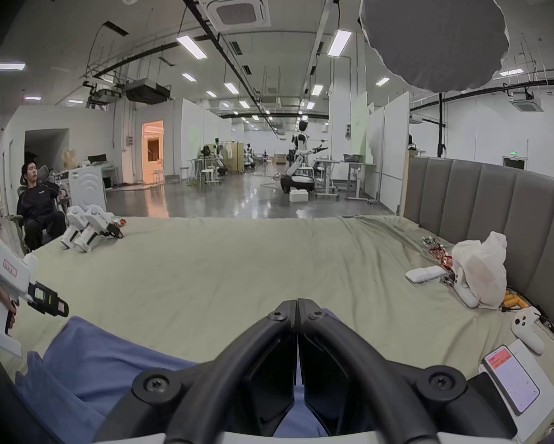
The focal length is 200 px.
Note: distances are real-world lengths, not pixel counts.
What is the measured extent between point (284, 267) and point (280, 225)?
14.50 inches

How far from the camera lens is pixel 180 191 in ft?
15.693

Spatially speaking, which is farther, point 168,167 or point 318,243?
point 168,167

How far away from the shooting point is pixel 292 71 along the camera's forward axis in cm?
600.3

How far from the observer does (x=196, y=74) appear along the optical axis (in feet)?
18.496

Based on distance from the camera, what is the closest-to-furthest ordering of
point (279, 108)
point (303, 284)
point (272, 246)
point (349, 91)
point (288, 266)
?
point (303, 284) → point (288, 266) → point (272, 246) → point (349, 91) → point (279, 108)

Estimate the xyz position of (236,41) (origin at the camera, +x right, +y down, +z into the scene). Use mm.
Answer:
(-1539, -5767, 4717)

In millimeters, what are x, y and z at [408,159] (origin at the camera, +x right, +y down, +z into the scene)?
(707, -340, 898)

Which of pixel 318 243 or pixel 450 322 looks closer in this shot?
pixel 450 322

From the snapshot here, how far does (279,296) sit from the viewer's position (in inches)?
17.73

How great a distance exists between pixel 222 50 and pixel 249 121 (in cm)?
317.6

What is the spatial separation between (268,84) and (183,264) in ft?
26.679

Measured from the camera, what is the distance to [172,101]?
563.6cm

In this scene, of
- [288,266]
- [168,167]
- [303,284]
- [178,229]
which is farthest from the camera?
[168,167]

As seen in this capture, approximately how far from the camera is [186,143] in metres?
6.250

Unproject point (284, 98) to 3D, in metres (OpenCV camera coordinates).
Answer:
(0.179, -4.769, 6.809)

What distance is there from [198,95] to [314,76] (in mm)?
4377

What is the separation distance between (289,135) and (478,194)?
22.984 feet

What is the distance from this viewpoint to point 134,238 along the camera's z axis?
0.761 meters

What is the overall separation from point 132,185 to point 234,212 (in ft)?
17.505

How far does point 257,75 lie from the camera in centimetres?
641.0

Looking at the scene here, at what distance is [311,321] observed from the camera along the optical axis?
8.0 cm

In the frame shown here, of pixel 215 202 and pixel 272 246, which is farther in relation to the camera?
pixel 215 202
